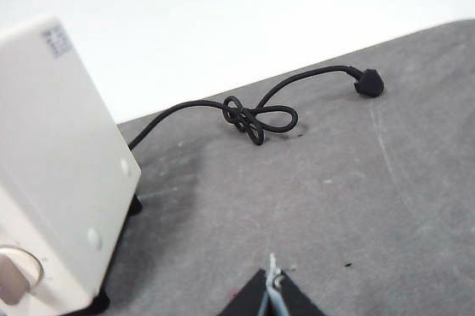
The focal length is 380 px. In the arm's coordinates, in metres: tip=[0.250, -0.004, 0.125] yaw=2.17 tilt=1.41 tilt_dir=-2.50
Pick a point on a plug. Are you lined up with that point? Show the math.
Plug: at (367, 84)
Spot straight below the gripper: below the picture
Gap right in the picture ≈ 0.117 m
Gap up in the picture ≈ 0.418 m
Picture right, in the arm's axes = (cos(yaw), sin(yaw)) = (cos(2.17), sin(2.17)) = (-0.564, 0.826)
Picture up, in the arm's axes = (-sin(yaw), cos(yaw)) = (-0.826, -0.564)
Move = gap right * picture right + gap up * picture up = 0.117 * (-0.564, 0.826) + 0.418 * (-0.826, -0.564) = (-0.411, -0.139) m
New position = tip + move = (0.250, -0.004) + (-0.411, -0.139) = (-0.161, -0.143) m
Distance to move = sqrt((-0.411)^2 + (-0.139)^2) = 0.434 m
Lined up (within 0.02 m)? 0.434 >= 0.02, so no
